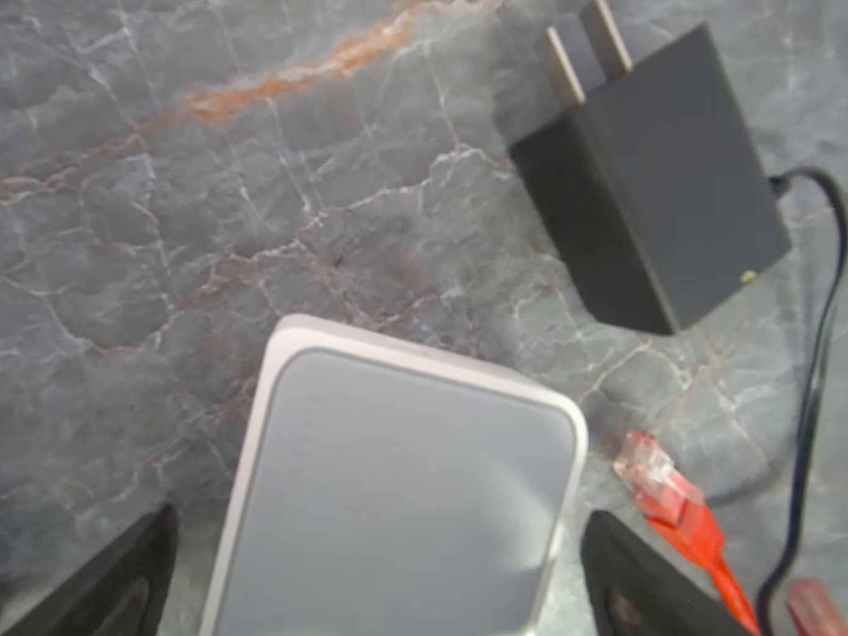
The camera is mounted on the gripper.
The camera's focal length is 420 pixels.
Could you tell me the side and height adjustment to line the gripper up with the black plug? Approximately 2.1 inches right and 2.8 inches up.
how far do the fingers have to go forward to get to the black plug Roughly 0.8 inches ahead of the tips.
